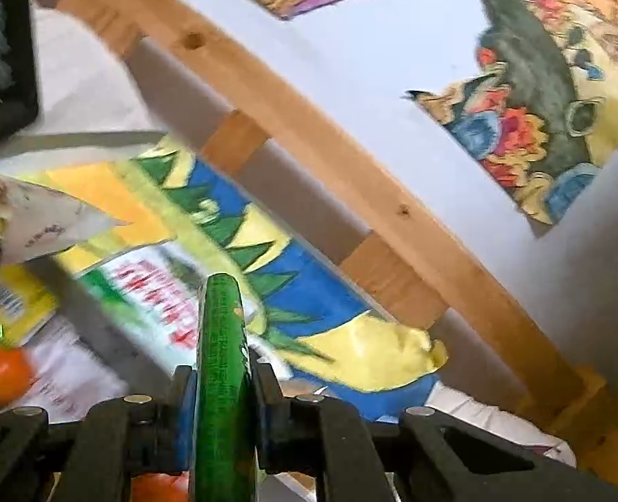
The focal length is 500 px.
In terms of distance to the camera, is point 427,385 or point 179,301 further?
point 427,385

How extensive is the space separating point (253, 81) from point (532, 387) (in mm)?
455

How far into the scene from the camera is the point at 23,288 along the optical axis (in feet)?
0.77

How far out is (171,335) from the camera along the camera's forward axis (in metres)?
0.30

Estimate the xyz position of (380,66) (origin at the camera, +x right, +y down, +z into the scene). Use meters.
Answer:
(0.087, -0.210, 0.552)

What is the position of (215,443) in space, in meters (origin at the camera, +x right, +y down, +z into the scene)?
(-0.020, 0.044, 0.109)

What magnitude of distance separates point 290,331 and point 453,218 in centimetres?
26.8

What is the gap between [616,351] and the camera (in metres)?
0.58

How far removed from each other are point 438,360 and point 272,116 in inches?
11.16

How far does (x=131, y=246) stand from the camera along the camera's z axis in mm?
361

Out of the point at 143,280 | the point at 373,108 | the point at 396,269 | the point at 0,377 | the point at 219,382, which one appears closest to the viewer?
the point at 219,382

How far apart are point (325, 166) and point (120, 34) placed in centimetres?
27.0

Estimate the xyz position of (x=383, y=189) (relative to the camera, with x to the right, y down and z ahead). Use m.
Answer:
(0.075, -0.061, 0.504)

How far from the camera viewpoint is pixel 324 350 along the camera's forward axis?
416 mm

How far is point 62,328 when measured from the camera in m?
0.26

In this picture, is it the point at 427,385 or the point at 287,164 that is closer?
the point at 427,385

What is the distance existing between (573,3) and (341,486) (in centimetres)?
65.7

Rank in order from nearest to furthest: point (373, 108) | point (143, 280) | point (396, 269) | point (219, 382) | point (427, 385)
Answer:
point (219, 382), point (143, 280), point (427, 385), point (396, 269), point (373, 108)

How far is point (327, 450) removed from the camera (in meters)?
0.08

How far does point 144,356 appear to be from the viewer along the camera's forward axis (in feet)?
0.82

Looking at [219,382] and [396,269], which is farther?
[396,269]

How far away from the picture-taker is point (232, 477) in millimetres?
103

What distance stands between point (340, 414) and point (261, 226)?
396 millimetres
